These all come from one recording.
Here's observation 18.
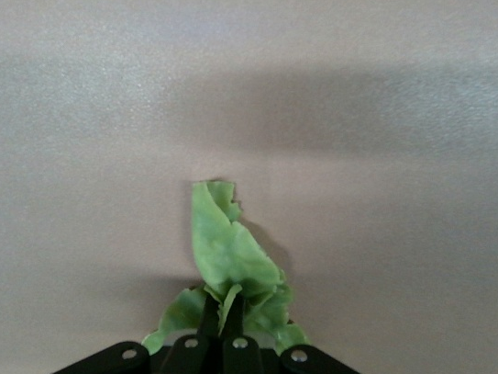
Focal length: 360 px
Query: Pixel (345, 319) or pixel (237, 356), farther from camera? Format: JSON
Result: {"answer": "pixel (345, 319)"}
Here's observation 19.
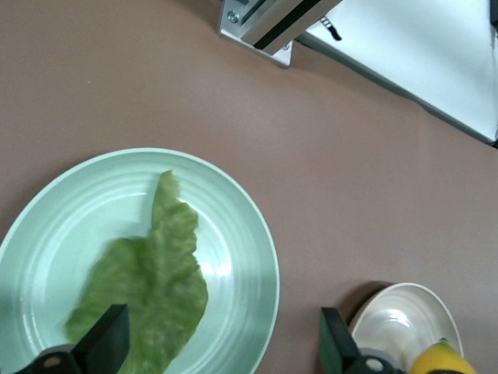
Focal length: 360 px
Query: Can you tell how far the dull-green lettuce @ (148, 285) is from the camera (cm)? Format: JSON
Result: {"answer_cm": 25.0}
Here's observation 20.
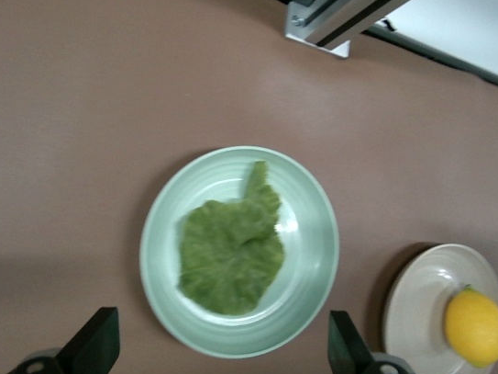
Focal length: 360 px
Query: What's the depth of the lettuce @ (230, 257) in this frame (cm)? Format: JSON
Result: {"answer_cm": 34.0}
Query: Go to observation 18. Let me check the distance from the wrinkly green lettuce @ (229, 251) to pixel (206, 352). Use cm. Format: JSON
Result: {"answer_cm": 4.2}
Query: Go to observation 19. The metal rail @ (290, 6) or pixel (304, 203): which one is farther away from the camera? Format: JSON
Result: {"answer": "pixel (304, 203)"}
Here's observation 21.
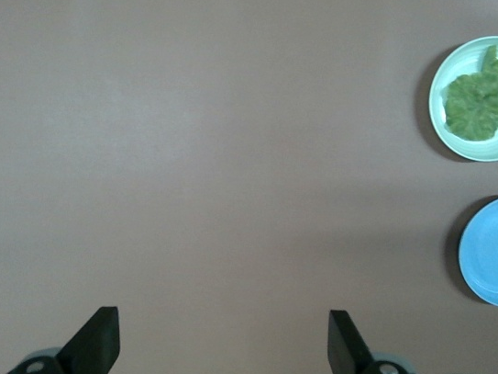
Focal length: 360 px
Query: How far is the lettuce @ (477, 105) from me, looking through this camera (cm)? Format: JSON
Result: {"answer_cm": 58.9}
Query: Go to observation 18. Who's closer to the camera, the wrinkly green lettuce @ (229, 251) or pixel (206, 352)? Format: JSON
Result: {"answer": "pixel (206, 352)"}
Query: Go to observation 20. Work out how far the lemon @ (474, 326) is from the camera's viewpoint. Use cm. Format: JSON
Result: {"answer_cm": 41.7}
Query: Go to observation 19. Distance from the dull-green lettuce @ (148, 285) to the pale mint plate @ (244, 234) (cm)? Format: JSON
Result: {"answer_cm": 8.5}
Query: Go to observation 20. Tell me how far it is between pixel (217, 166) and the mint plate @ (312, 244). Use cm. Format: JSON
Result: {"answer_cm": 13.0}
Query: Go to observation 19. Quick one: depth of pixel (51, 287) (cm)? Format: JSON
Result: {"answer_cm": 22.4}
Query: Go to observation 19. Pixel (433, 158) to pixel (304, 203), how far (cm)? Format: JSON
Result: {"answer_cm": 24.2}
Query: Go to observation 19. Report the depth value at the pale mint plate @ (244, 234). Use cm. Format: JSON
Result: {"answer_cm": 29.3}
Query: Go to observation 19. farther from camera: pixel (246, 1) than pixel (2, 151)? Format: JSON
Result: {"answer": true}
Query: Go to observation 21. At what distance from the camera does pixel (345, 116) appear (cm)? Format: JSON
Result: {"answer_cm": 60.4}
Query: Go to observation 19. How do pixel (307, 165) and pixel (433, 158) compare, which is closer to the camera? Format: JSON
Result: {"answer": "pixel (307, 165)"}
